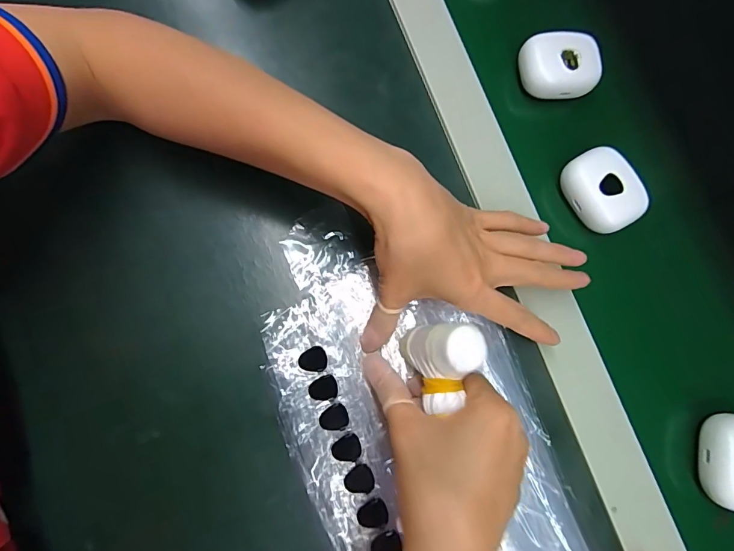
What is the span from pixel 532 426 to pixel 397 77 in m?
0.259

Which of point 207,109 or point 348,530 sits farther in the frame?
point 348,530

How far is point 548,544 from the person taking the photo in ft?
0.814

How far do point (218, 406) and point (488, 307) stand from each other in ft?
0.570

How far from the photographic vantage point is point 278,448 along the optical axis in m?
0.253

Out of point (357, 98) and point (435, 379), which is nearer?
point (435, 379)

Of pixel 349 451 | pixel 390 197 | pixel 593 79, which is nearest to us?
pixel 390 197

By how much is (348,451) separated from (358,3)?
1.050ft

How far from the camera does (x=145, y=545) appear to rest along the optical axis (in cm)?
23.7

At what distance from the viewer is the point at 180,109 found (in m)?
0.207

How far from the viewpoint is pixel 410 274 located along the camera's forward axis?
21.6 cm

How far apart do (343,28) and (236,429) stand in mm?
291

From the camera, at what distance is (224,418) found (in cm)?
25.4

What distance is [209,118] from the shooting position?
209mm

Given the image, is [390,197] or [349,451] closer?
[390,197]

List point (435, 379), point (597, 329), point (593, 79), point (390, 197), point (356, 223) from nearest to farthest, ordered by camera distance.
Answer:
point (390, 197) → point (435, 379) → point (356, 223) → point (593, 79) → point (597, 329)

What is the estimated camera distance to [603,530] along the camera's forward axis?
25.8 centimetres

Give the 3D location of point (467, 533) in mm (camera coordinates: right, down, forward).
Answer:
(41, 106, 170)

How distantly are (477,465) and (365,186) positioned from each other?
137 millimetres

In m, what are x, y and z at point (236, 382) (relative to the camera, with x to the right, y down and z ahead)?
(-0.081, 0.066, 0.257)

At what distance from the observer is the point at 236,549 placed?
241 millimetres

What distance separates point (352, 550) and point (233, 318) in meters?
0.155

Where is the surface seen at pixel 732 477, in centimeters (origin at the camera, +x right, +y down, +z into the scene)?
(23.0, 12.8, 26.0)
